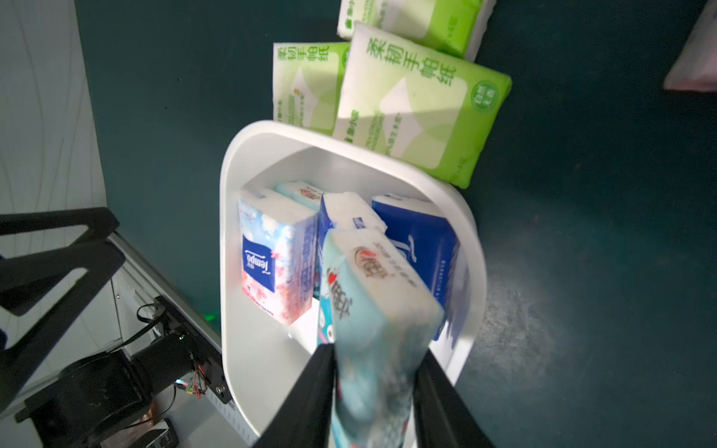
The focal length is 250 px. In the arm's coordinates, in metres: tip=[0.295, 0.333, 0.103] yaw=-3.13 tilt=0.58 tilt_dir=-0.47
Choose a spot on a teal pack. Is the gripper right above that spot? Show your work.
Teal pack: pixel (372, 295)
Spot straight below the gripper: (377, 365)
Gap right in the picture ≈ 0.004 m
Gap up in the picture ≈ 0.033 m
Picture right, in the arm's axes = (cos(yaw), sin(yaw)) = (cos(-3.13), sin(-3.13)) = (-1.000, -0.012)
Picture up, in the arm's axes = (-sin(yaw), cos(yaw)) = (0.012, -1.000)
Move = gap right × picture right + gap up × picture up = 0.004 × (-1.000, -0.012) + 0.033 × (0.012, -1.000) = (-0.004, -0.033) m
Goal = tip + move = (0.295, 0.333) + (-0.004, -0.033) = (0.291, 0.300) m
Distance to move = √((-0.004)² + (-0.033)²) = 0.033 m
Lined up (within 0.02 m)? 0.033 ≥ 0.02, so no
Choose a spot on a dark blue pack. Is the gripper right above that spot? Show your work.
Dark blue pack: pixel (419, 239)
Spot straight below the gripper: (377, 365)
Gap right in the picture ≈ -0.004 m
Gap up in the picture ≈ 0.031 m
Picture right, in the arm's axes = (cos(yaw), sin(yaw)) = (cos(-3.13), sin(-3.13)) = (-1.000, -0.012)
Picture up, in the arm's axes = (-sin(yaw), cos(yaw)) = (0.012, -1.000)
Move = gap right × picture right + gap up × picture up = -0.004 × (-1.000, -0.012) + 0.031 × (0.012, -1.000) = (0.004, -0.031) m
Goal = tip + move = (0.295, 0.333) + (0.004, -0.031) = (0.299, 0.302) m
Distance to move = √(0.004² + (-0.031)²) = 0.031 m
Lined up (within 0.02 m)? 0.031 ≥ 0.02, so no
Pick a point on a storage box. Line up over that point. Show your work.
Storage box: pixel (228, 217)
Spot straight below the gripper: (377, 365)
Gap right in the picture ≈ -0.124 m
Gap up in the picture ≈ 0.035 m
Picture right, in the arm's axes = (cos(yaw), sin(yaw)) = (cos(-3.13), sin(-3.13)) = (-1.000, -0.012)
Picture up, in the arm's axes = (-sin(yaw), cos(yaw)) = (0.012, -1.000)
Move = gap right × picture right + gap up × picture up = -0.124 × (-1.000, -0.012) + 0.035 × (0.012, -1.000) = (0.124, -0.034) m
Goal = tip + move = (0.295, 0.333) + (0.124, -0.034) = (0.419, 0.299) m
Distance to move = √(0.124² + (-0.034)²) = 0.129 m
Lined up already (within 0.02 m)? 0.129 ≥ 0.02, so no
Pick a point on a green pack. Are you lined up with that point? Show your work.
Green pack: pixel (419, 105)
Spot straight below the gripper: (377, 365)
Gap right in the picture ≈ -0.004 m
Gap up in the picture ≈ 0.093 m
Picture right, in the arm's axes = (cos(yaw), sin(yaw)) = (cos(-3.13), sin(-3.13)) = (-1.000, -0.012)
Picture up, in the arm's axes = (-sin(yaw), cos(yaw)) = (0.012, -1.000)
Move = gap right × picture right + gap up × picture up = -0.004 × (-1.000, -0.012) + 0.093 × (0.012, -1.000) = (0.005, -0.093) m
Goal = tip + move = (0.295, 0.333) + (0.005, -0.093) = (0.300, 0.240) m
Distance to move = √(0.005² + (-0.093)²) = 0.093 m
Lined up (within 0.02 m)? 0.093 ≥ 0.02, so no
